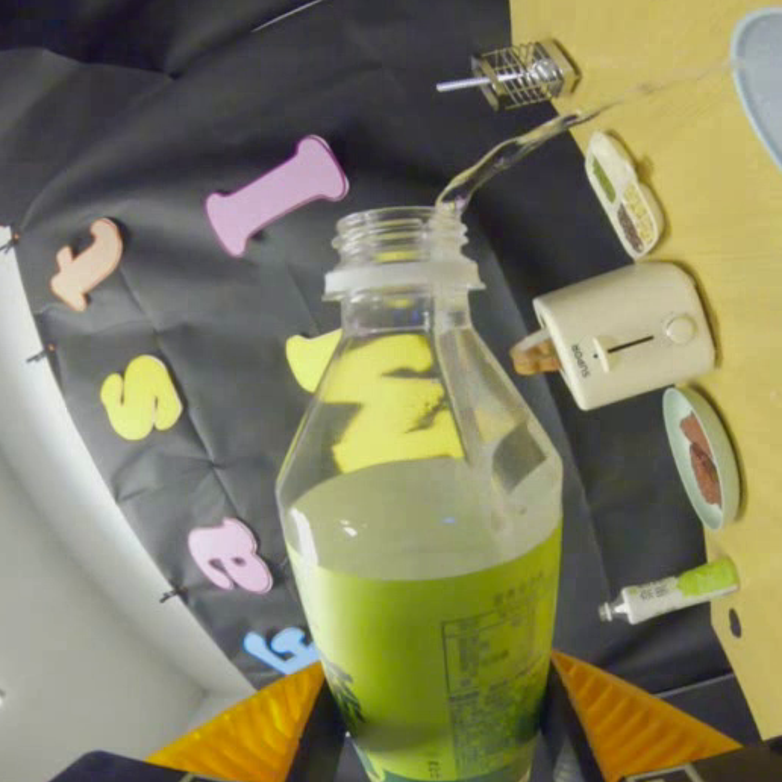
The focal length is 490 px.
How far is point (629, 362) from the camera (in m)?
0.483
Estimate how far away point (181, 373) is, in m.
0.875
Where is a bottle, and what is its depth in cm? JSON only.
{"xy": [420, 484], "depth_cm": 8.3}
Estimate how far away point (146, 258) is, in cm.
78.3
